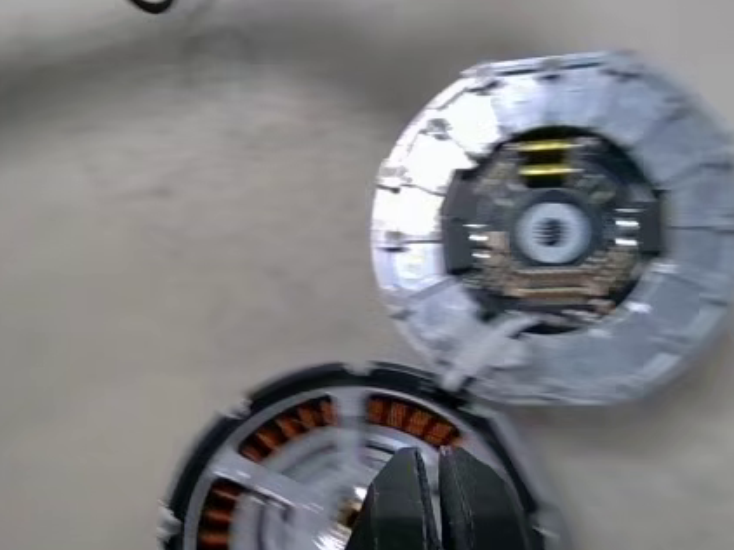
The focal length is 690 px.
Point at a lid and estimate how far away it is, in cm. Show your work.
Pixel: (560, 241)
Edges: (560, 58), (560, 401)
Apparent size = 401 - 58 = 343 px
Actual size ~ 7.7 cm
Depth = focal length * actual size / apparent size = 690 * 7.7 / 343 = 15.5 cm
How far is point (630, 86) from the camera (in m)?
0.152
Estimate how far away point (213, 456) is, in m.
0.151
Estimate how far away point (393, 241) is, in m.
0.162
